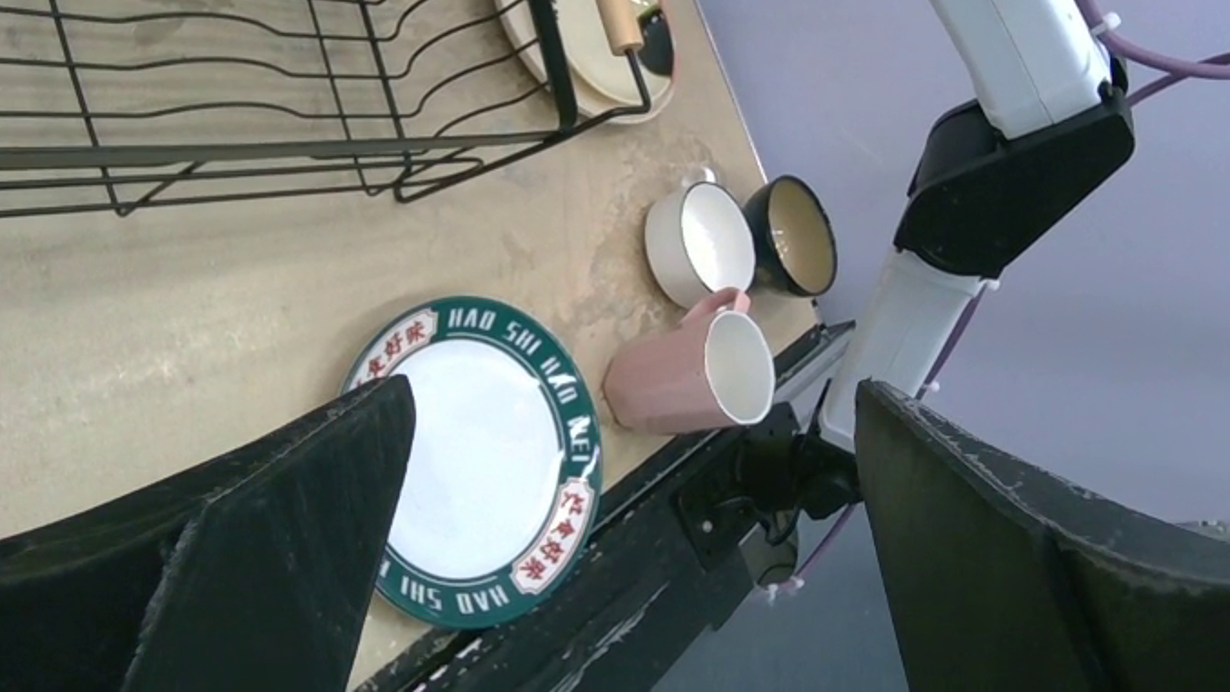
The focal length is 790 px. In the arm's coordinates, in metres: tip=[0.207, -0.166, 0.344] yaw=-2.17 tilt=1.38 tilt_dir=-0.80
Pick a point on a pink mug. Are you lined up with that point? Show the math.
Pink mug: pixel (689, 382)
Spot straight below the gripper: (112, 531)
Gap right in the image: about 0.292 m
Gap up in the image: about 0.120 m
Image right, in the arm's axes = (cos(yaw), sin(yaw)) = (cos(-2.17), sin(-2.17)) = (-0.564, -0.826)
Image up, in the arm's axes = (-sin(yaw), cos(yaw)) = (0.826, -0.564)
Move = gap right * image right + gap up * image up = 0.292 * (-0.564, -0.826) + 0.120 * (0.826, -0.564) = (-0.066, -0.309) m
Target = tip + move = (0.207, -0.166) + (-0.066, -0.309) = (0.141, -0.475) m
Distance to move = sqrt((-0.066)^2 + (-0.309)^2) = 0.316 m
Lined up (within 0.02 m)? 0.316 >= 0.02, so no
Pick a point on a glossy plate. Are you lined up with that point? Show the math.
Glossy plate: pixel (502, 484)
Spot straight below the gripper: (112, 531)
Gap right in the image: about 0.208 m
Gap up in the image: about 0.050 m
Image right, in the arm's axes = (cos(yaw), sin(yaw)) = (cos(-2.17), sin(-2.17)) = (-0.564, -0.826)
Image up, in the arm's axes = (-sin(yaw), cos(yaw)) = (0.826, -0.564)
Move = gap right * image right + gap up * image up = 0.208 * (-0.564, -0.826) + 0.050 * (0.826, -0.564) = (-0.076, -0.200) m
Target = tip + move = (0.207, -0.166) + (-0.076, -0.200) = (0.131, -0.366) m
Distance to move = sqrt((-0.076)^2 + (-0.200)^2) = 0.214 m
Lined up (within 0.02 m)? 0.214 >= 0.02, so no
